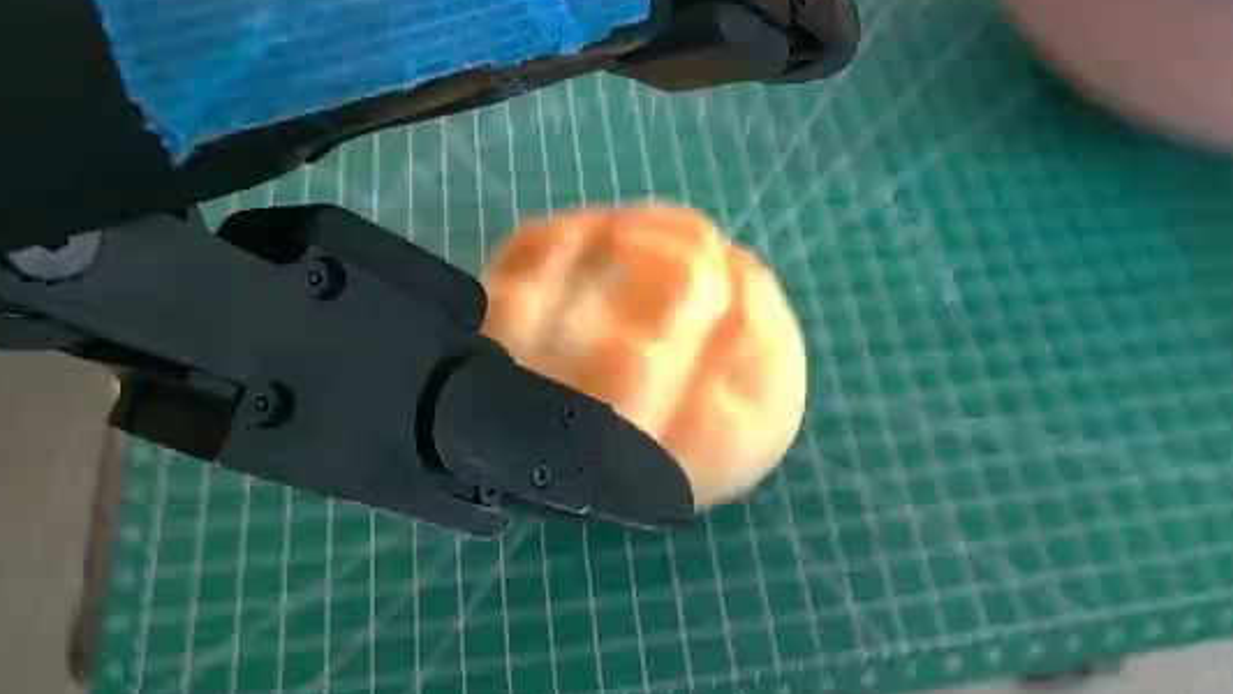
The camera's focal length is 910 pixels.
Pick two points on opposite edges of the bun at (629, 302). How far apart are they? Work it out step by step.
True size ≈ 7.5 cm
Edges: (527, 219), (795, 436)
Apparent size = sqrt((795 - 527)^2 + (436 - 219)^2) = 345 px
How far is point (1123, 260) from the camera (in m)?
0.258
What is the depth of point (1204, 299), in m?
0.253
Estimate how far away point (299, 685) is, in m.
0.189
